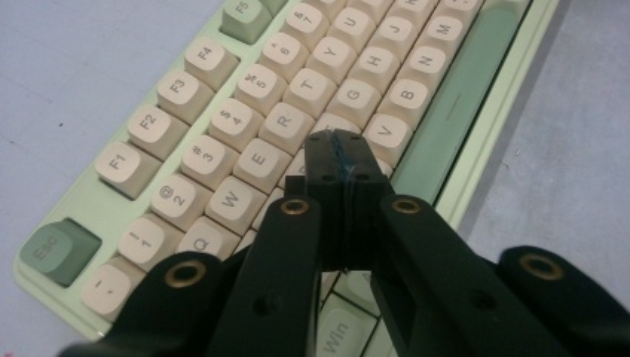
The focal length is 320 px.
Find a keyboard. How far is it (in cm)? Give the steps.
Location: (401, 70)
Opposite edges: (60, 200), (535, 53)
Size in pixels = sqrt((535 - 60)^2 + (200 - 53)^2) = 497 px
Actual size: about 21.1 cm
Distance = focal length * actual size / size in pixels = 320 * 21.1 / 497 = 13.6 cm
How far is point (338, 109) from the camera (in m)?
0.130
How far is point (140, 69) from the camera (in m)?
0.190
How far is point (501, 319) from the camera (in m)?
0.049
